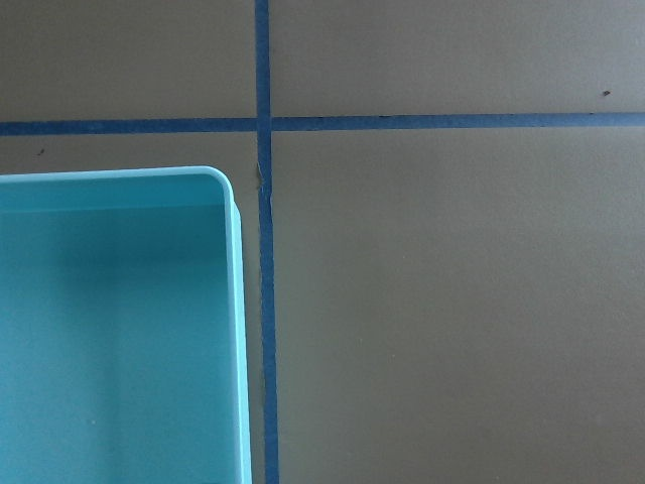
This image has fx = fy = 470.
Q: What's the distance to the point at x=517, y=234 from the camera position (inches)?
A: 13.8 inches
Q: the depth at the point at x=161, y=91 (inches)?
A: 13.4 inches
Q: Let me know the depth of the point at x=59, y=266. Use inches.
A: 13.2 inches
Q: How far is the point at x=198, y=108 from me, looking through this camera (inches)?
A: 13.4 inches
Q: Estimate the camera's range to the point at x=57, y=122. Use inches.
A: 13.2 inches
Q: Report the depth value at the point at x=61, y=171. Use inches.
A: 13.2 inches
